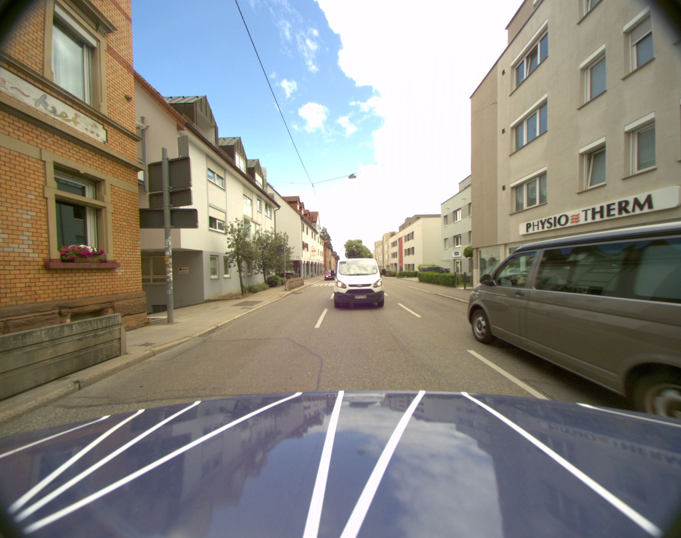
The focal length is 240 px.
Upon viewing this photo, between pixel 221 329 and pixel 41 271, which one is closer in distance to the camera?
pixel 41 271

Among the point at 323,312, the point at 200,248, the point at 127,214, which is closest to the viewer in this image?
the point at 127,214

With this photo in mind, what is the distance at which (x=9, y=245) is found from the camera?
4174 millimetres

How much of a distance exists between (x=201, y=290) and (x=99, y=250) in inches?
306

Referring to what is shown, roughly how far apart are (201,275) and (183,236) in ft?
7.91

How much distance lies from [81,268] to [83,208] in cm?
135

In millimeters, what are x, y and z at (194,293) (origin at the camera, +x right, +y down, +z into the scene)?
(-8121, 1189, 13130)

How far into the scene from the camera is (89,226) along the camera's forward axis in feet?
18.7

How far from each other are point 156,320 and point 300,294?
869 cm

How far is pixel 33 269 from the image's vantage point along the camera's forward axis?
177 inches

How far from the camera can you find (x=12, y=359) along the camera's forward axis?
2956 mm

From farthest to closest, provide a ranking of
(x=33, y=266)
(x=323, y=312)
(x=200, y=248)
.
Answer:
(x=200, y=248)
(x=323, y=312)
(x=33, y=266)

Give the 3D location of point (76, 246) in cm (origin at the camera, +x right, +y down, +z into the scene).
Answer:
(-684, -65, 617)

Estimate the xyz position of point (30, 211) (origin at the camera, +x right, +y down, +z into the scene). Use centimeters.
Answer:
(-581, -112, 447)

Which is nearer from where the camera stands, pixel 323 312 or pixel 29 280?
pixel 29 280

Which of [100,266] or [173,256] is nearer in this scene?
[100,266]

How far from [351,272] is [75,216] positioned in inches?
358

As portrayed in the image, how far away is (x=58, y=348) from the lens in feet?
11.2

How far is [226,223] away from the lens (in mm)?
15716

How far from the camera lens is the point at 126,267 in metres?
6.39

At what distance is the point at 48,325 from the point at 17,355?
230 cm

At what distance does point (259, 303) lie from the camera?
12.2m

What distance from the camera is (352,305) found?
866 cm
